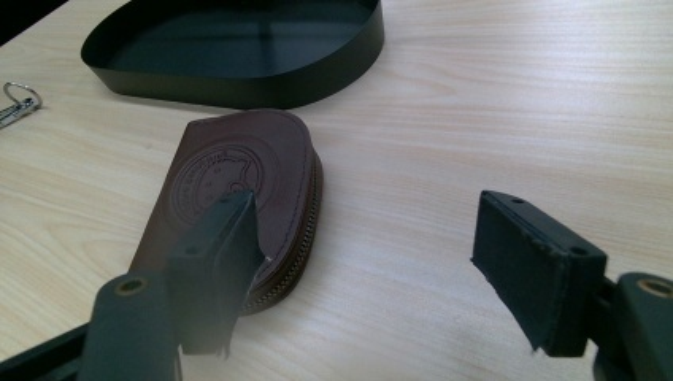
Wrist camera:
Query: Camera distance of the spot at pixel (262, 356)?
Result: About 15.0 centimetres
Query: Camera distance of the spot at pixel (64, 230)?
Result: About 22.4 centimetres
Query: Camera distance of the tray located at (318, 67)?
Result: About 22.5 centimetres
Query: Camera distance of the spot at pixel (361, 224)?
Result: About 17.9 centimetres
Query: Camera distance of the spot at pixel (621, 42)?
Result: About 21.2 centimetres
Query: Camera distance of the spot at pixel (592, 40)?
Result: About 21.9 centimetres
